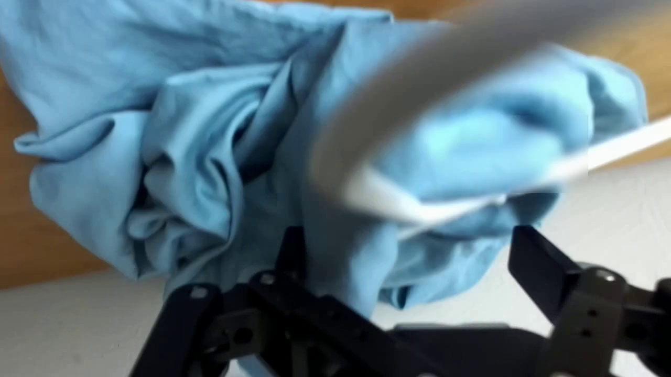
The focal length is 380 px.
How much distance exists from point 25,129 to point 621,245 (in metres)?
0.407

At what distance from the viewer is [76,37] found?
0.407 feet

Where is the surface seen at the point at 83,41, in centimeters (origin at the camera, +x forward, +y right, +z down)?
(12.6, -8.3, -4.9)

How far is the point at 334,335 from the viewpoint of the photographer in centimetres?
8.4

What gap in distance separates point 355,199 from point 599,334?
0.270 feet

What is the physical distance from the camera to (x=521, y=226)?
0.503 ft

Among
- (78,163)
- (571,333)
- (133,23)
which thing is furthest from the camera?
(78,163)

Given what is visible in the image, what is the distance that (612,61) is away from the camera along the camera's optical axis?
0.568ft

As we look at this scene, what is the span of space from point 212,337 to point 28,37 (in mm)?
110

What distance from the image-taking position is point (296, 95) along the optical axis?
14.4 cm

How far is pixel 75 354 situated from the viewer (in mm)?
367

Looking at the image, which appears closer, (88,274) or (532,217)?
(532,217)

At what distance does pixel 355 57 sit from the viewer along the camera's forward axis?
135 millimetres

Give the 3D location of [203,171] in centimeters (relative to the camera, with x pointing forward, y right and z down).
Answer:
(14.9, -5.2, -0.7)

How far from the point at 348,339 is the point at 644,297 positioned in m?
0.092

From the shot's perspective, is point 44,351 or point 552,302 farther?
point 44,351

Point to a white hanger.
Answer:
(629,148)

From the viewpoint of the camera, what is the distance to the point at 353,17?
0.437 ft
